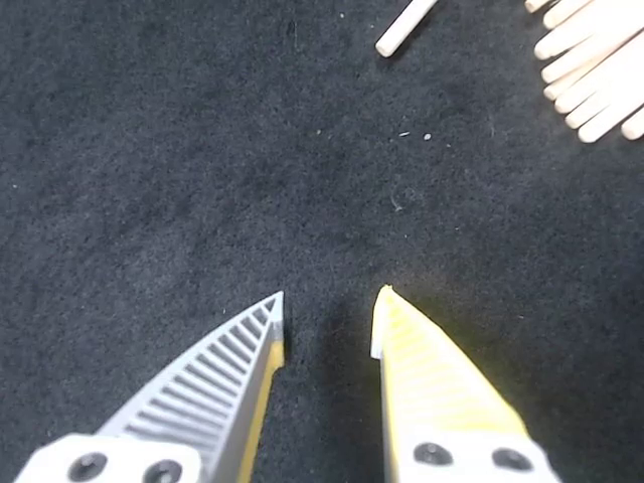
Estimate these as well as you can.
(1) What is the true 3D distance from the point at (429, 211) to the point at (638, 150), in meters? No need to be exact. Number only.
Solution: 0.06
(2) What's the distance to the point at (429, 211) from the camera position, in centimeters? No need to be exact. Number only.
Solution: 14
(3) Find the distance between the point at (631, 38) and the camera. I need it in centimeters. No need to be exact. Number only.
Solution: 13
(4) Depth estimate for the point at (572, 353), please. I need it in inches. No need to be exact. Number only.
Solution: 5
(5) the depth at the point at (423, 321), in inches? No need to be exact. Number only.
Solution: 4
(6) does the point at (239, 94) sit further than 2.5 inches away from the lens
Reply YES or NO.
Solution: YES
